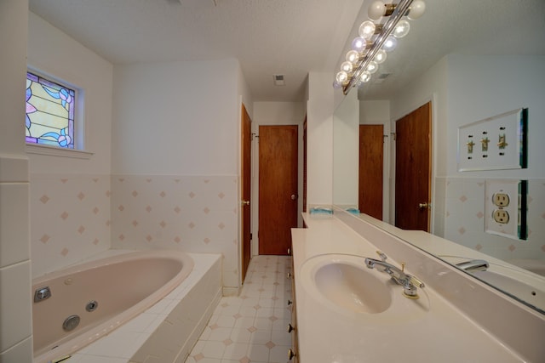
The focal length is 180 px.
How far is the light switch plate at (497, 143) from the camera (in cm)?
53.7
